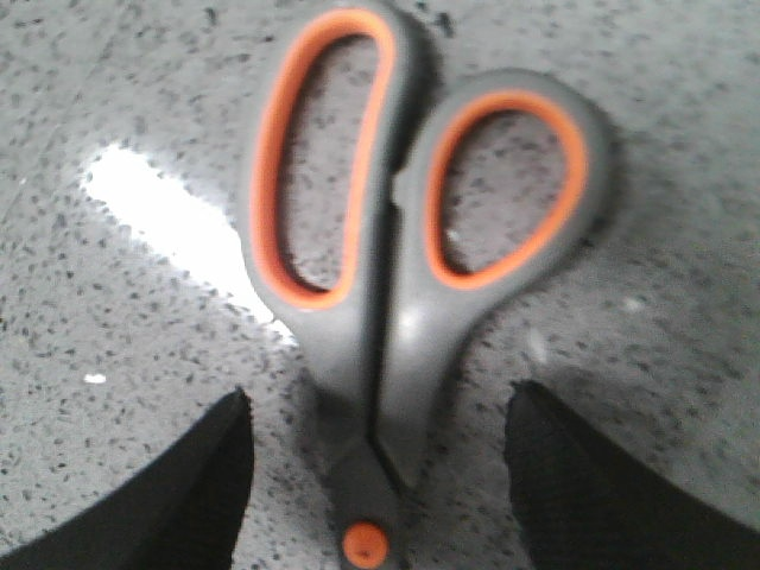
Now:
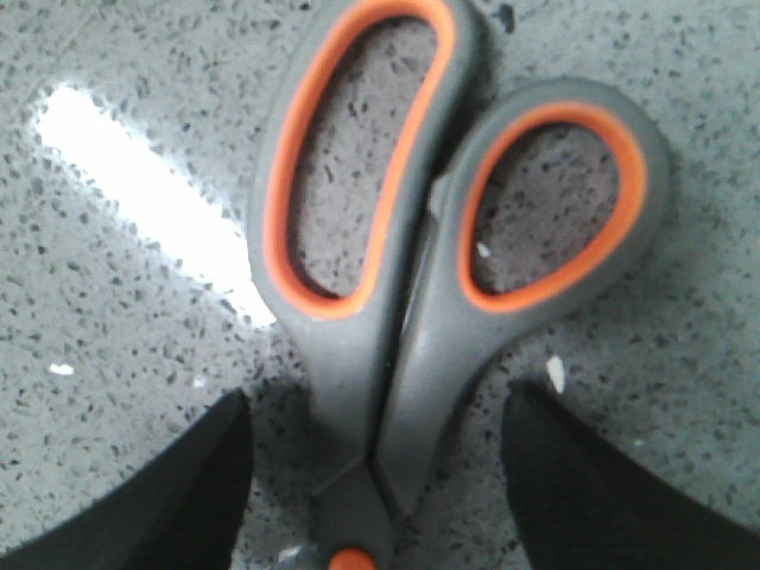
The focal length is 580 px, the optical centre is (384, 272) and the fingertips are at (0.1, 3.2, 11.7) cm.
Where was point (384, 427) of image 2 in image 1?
[380, 405]
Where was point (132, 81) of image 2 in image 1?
[131, 121]
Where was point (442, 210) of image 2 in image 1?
[405, 201]
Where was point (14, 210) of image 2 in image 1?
[44, 243]
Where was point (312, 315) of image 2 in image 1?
[302, 307]
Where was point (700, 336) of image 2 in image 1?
[668, 296]
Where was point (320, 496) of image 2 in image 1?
[330, 476]
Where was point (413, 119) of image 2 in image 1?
[369, 123]
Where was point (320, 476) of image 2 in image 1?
[327, 457]
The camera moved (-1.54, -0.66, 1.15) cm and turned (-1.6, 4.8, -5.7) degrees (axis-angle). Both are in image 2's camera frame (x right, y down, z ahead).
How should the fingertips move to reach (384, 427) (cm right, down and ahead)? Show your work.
Match in image 1: (380, 405)
Lens distortion: small
With the camera's turn undone = (380, 405) rotated by (1.6, -4.8, 5.7) degrees = (319, 385)
Shift in x = 319 - 384 = -65 px
Pixels from centre = 319 - 384 = -65 px
Depth = (focal length * move right - pixels from centre * move ahead) / shift = (580 * (-1.54) - (-65) * 1.15) / (-65) = (-893.2 - (-74.75)) / (-65) = -818.45 / (-65) = 12.6 cm
Right of the camera = (x - centre x) * depth / focal length = (384 - 384) * 12.6 / 580 = 0.0 cm
Down from the camera = (y - centre y) * depth / focal length = (427 - 272) * 12.6 / 580 = 3.4 cm
Offset = (right, down, depth) - fingertips = (0.0, 3.4, 12.6) - (0.1, 3.2, 11.7) = (-0.1, 0.2, 0.9) cm
Is that point where the fingertips would close? maybe
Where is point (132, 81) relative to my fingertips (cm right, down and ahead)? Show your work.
Match in image 1: (131, 121)
Lens distortion: small
With the camera's turn undone = (131, 121) rotated by (1.6, -4.8, 5.7) degrees = (87, 69)
Shift in x = 87 - 132 = -45 px
Pixels from centre = 87 - 384 = -297 px
Depth = (focal length * move right - pixels from centre * move ahead) / shift = (580 * (-1.54) - (-297) * 1.15) / (-45) = (-893.2 - (-341.55)) / (-45) = -551.65 / (-45) = 12.3 cm
Right of the camera = (x - centre x) * depth / focal length = (132 - 384) * 12.3 / 580 = -5.3 cm
Down from the camera = (y - centre y) * depth / focal length = (81 - 272) * 12.3 / 580 = -4.1 cm
Offset = (right, down, depth) - fingertips = (-5.3, -4.1, 12.3) - (0.1, 3.2, 11.7) = (-5.4, -7.3, 0.6) cm
Is that point where the fingertips would close? no
